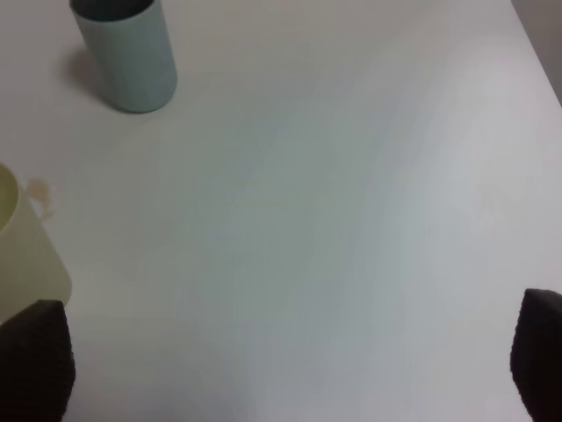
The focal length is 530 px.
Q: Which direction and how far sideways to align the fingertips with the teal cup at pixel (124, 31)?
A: Left 0.116 metres
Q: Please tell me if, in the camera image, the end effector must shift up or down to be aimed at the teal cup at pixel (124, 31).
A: Up
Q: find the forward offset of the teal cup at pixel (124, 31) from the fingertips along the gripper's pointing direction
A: About 0.313 metres
